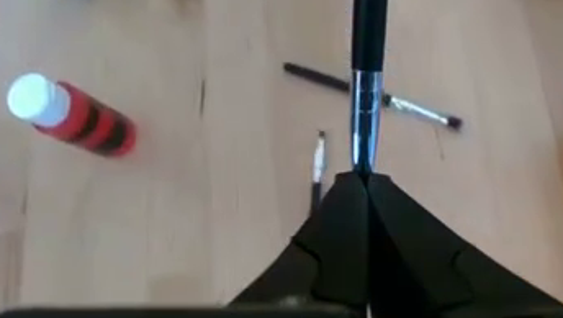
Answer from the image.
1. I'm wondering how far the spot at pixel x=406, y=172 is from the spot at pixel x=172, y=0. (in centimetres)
22.6 centimetres
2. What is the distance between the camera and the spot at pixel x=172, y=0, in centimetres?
41.8 centimetres
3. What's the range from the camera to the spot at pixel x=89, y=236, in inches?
15.4 inches
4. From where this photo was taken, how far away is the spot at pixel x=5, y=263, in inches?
15.8 inches
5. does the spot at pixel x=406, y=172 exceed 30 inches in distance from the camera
No
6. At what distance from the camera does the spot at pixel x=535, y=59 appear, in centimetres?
34.8 centimetres
